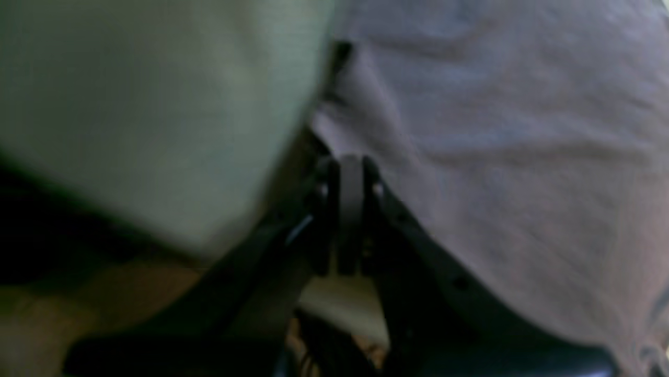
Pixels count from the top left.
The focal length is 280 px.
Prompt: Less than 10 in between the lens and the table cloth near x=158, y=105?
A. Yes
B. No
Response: A

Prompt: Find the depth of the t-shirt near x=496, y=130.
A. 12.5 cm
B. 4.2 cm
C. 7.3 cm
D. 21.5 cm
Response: D

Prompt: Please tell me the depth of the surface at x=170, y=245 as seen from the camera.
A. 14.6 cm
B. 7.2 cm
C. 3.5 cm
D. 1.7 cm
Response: A

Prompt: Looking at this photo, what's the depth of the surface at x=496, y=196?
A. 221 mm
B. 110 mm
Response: A

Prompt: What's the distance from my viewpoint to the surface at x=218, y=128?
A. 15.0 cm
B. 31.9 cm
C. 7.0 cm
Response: A

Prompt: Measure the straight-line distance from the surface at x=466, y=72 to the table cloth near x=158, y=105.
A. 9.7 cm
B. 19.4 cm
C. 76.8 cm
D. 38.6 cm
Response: B

